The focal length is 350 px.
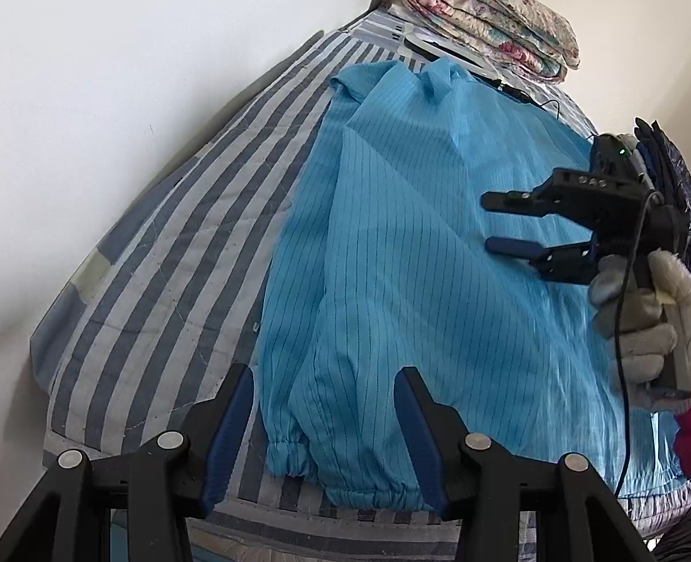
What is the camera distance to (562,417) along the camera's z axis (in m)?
0.240

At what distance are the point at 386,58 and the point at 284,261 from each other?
1.747ft

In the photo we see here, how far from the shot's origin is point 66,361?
152mm

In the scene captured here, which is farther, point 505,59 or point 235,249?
point 505,59

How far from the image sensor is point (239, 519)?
14.9 cm

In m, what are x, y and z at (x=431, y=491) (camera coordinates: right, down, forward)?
(0.021, 0.048, 0.069)

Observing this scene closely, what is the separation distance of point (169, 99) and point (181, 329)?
0.610ft

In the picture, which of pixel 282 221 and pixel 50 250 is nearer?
pixel 50 250

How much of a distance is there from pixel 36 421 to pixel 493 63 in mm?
1477

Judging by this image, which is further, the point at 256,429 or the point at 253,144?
the point at 253,144

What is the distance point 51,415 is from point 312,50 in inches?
22.49

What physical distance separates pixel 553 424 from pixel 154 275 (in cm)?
31.5

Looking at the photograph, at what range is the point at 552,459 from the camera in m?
0.213

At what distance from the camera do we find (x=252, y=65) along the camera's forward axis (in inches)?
14.05

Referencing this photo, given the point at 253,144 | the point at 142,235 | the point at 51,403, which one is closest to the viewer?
the point at 51,403

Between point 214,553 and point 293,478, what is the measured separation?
14.21 inches

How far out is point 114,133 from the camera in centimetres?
18.5

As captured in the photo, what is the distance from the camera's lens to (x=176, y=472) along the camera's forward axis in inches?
2.45

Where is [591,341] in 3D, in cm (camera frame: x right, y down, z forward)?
(25.3, 5.9, 29.3)

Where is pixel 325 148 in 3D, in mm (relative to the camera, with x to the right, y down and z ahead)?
(-18, -124, 314)

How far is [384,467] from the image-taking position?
16.0 cm

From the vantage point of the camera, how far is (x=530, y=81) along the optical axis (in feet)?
3.674

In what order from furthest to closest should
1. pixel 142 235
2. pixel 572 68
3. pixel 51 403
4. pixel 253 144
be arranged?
pixel 572 68 > pixel 253 144 > pixel 142 235 > pixel 51 403
